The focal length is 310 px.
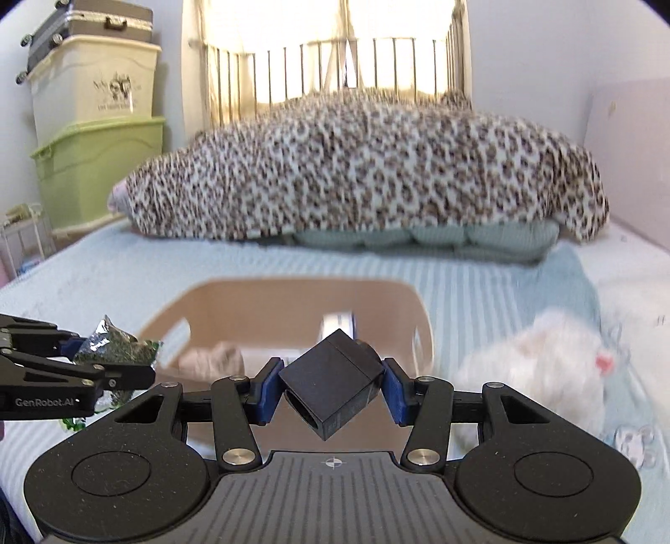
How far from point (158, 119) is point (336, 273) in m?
1.405

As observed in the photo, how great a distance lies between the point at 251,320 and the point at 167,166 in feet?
2.536

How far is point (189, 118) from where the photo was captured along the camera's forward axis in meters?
1.404

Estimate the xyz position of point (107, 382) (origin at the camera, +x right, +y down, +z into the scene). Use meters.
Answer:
(-0.124, 0.048, 0.135)

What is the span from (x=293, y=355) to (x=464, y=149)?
55.0 centimetres

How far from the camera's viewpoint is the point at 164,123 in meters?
1.361

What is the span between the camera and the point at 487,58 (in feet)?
2.962

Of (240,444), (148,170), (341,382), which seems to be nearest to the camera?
(240,444)

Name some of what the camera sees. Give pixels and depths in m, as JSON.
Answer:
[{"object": "white plush toy", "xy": [540, 368], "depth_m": 0.218}, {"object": "beige bin", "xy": [293, 297], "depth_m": 0.411}, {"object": "small black box", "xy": [333, 378], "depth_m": 0.116}, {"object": "green foil snack bag", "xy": [117, 347], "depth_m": 0.175}]

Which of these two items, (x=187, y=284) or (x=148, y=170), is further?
(x=148, y=170)

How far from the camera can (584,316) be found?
0.431m

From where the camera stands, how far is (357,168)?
659 millimetres

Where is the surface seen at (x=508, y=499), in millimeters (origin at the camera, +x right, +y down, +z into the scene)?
(32, 37, 41)

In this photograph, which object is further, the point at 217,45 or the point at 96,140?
the point at 217,45

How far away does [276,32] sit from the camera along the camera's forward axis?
5.104 feet

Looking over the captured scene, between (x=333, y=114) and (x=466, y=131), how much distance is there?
0.350 metres

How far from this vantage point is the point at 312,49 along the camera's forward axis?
158.5cm

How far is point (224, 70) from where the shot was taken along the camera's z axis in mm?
1531
